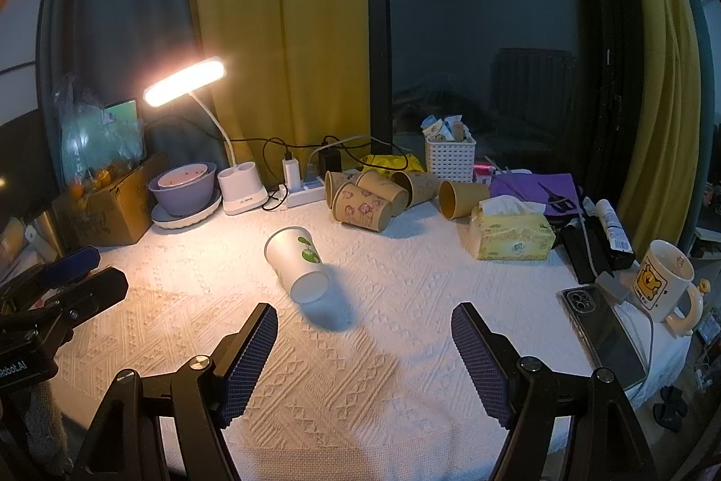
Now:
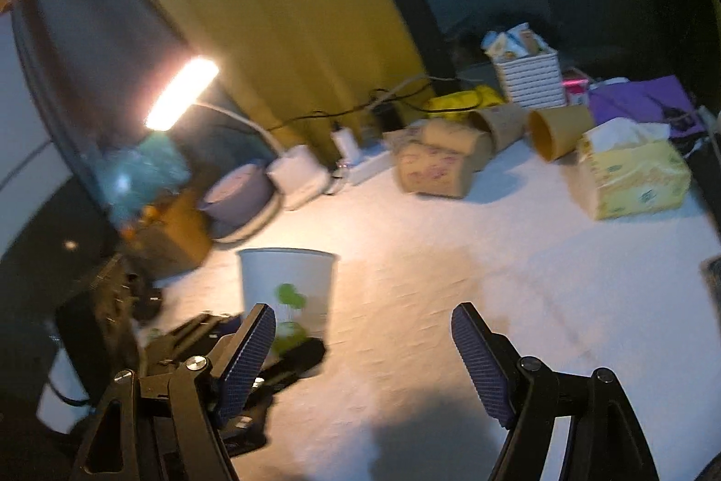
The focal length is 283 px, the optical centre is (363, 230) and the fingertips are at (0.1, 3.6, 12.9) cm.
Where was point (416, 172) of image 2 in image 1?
[350, 206]
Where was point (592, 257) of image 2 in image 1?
[472, 280]
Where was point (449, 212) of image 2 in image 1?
[369, 239]
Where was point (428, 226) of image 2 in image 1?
[351, 246]
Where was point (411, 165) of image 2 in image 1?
[347, 199]
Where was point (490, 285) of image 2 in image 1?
[396, 290]
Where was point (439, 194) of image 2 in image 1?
[362, 226]
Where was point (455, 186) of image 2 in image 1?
[376, 222]
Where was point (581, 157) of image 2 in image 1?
[473, 218]
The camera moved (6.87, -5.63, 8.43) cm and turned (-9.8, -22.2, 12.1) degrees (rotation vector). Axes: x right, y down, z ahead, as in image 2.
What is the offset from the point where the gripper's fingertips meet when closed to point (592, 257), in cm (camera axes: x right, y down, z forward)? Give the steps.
Match in image 1: (472, 280)
Lens distortion: too large to triangulate
Depth ~ 18.9 cm
Right of the camera ~ 20.4 cm
Down from the camera ~ 2.4 cm
Offset = (right, down, depth) - fingertips = (20.4, 2.4, 18.9) - (0.1, 3.6, 12.9) = (20.3, -1.2, 6.0) cm
Between the fingers? no
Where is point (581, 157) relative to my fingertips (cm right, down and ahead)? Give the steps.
Match in image 1: (473, 218)
Lens distortion: too large to triangulate
Depth ~ 22.2 cm
Right of the camera ~ 22.7 cm
Down from the camera ~ -7.6 cm
Offset = (right, down, depth) - fingertips = (22.7, -7.6, 22.2) - (0.1, 3.6, 12.9) = (22.6, -11.2, 9.3) cm
Between the fingers? no
